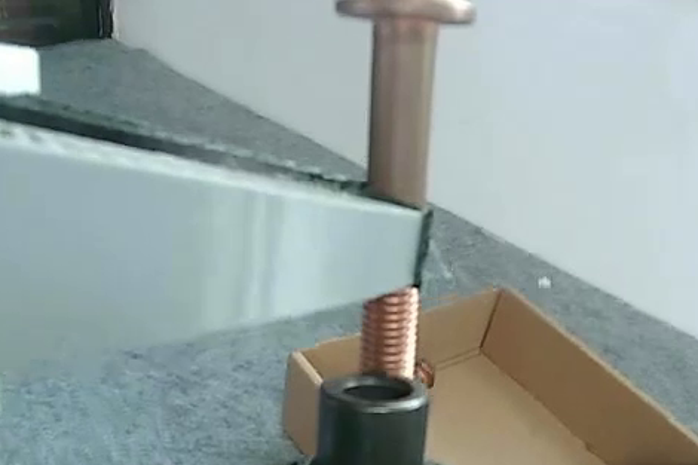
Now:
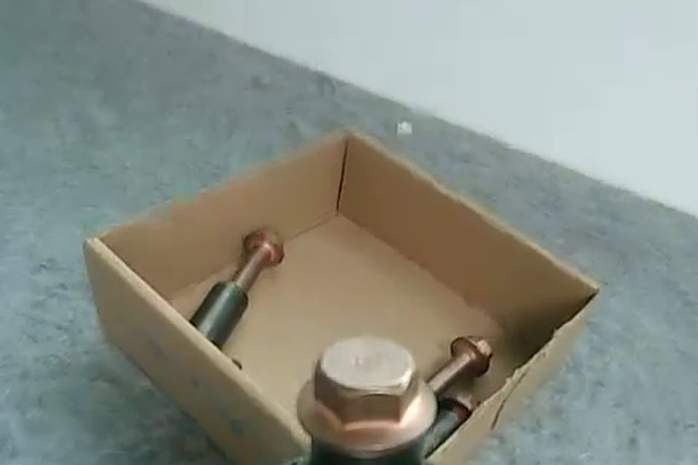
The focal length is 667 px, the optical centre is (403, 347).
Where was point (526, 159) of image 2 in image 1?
[654, 324]
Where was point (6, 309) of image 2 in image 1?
[212, 397]
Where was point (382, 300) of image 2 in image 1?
[512, 435]
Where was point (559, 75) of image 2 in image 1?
[693, 256]
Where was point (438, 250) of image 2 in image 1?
[568, 398]
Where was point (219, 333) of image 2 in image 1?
hidden
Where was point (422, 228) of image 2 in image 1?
[556, 377]
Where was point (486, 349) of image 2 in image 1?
out of view
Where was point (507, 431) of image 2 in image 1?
out of view
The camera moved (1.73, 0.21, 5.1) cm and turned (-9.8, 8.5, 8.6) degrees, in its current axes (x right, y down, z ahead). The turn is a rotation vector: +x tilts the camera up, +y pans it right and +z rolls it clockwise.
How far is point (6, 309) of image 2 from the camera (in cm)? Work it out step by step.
In image 1: (212, 397)
Lens distortion: small
With the camera's turn undone = (212, 397) rotated by (9.8, -8.5, -8.6) degrees = (102, 320)
Shift in x = 102 − 6 = 96 px
Pixels from centre = 102 − 403 = -301 px
Depth = (focal length × move right − pixels from centre × move ahead) / shift = (667 × 1.73 − (-301) × 5.1) / 96 = (1153.91 − (-1535.1)) / 96 = 2689.01 / 96 = 28.0 cm
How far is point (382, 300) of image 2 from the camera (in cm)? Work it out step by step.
In image 1: (512, 435)
Lens distortion: small
With the camera's turn undone = (512, 435) rotated by (9.8, -8.5, -8.6) degrees = (415, 311)
Shift in x = 415 − 382 = 33 px
Pixels from centre = 415 − 403 = 12 px
Depth = (focal length × move right − pixels from centre × move ahead) / shift = (667 × 1.73 − 12 × 5.1) / 33 = (1153.91 − 61.2) / 33 = 1092.71 / 33 = 33.1 cm
